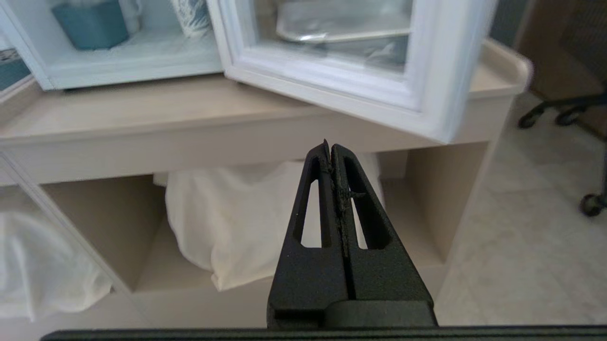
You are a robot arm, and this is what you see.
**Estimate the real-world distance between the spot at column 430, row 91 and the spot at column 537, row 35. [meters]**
about 1.879 meters

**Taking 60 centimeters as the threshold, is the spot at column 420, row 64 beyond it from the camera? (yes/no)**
no

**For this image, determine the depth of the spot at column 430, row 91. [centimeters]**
about 31.3 centimeters

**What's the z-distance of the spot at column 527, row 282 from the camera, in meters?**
about 1.134 meters

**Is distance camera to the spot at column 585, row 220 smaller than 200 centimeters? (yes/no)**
yes

